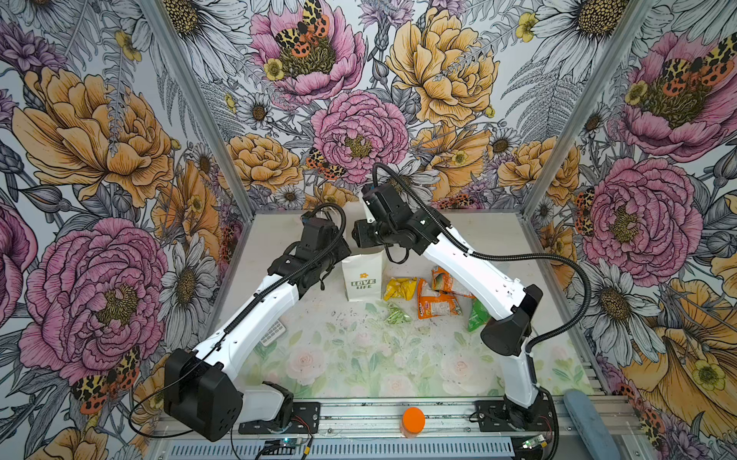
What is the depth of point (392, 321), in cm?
89.1
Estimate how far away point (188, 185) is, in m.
0.877
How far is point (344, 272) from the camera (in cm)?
82.2
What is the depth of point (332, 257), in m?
0.682
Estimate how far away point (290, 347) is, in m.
0.876
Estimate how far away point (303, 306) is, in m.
0.960
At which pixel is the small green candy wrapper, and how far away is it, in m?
(396, 316), 0.896 m
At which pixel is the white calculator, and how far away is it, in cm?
(278, 328), 89.6 cm
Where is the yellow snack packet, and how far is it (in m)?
(405, 288), 0.907 m
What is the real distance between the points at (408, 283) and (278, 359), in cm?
44.6
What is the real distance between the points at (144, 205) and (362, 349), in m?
0.685
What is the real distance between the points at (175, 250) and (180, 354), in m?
0.511
